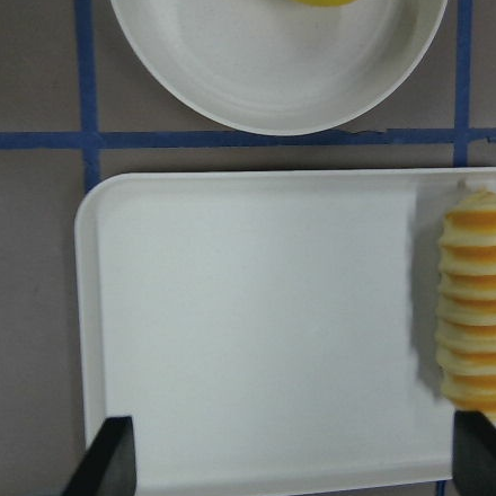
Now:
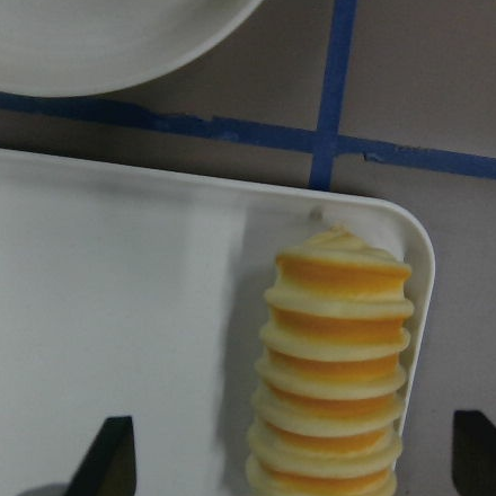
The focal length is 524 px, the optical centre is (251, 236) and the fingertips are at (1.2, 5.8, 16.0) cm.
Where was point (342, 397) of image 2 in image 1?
out of view
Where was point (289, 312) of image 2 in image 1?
[463, 248]
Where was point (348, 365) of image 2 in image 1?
out of view
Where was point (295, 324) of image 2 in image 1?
[469, 254]
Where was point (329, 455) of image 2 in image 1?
out of view
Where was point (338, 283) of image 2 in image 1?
[494, 224]
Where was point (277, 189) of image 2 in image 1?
[435, 170]
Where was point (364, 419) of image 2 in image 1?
out of view
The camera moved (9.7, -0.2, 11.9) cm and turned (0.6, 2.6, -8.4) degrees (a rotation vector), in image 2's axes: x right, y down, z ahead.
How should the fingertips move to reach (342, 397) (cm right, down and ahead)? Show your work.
Match in image 1: out of view, so can't triangulate
Estimated depth: about 20.3 cm
Right of the camera = (x - centre x) * depth / focal length = (342 - 251) * 20.3 / 524 = 3.5 cm
Down from the camera = (y - centre y) * depth / focal length = (397 - 236) * 20.3 / 524 = 6.2 cm
From the fingertips = (right, down, depth) - fingertips = (3.5, 6.2, 20.3) - (1.2, 5.8, 16.0) = (2.3, 0.4, 4.3) cm
Between the fingers? no
